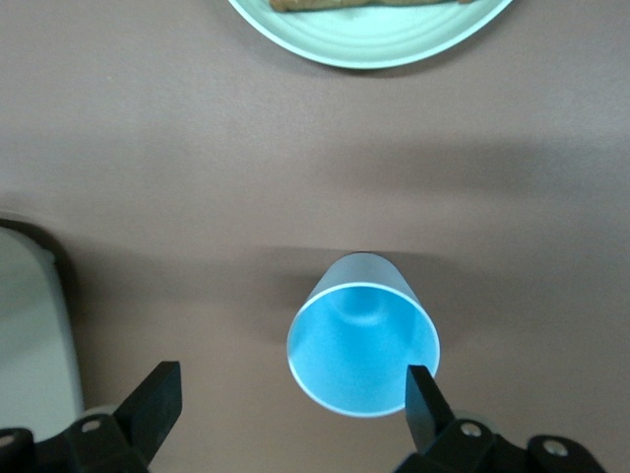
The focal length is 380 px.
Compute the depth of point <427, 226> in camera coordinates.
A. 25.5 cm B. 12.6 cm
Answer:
A.
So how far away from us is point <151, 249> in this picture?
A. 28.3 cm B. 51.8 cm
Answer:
A.
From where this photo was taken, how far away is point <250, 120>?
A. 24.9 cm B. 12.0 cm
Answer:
A.
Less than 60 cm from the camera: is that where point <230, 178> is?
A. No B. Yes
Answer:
B.
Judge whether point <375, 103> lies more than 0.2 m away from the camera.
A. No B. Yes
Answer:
B.
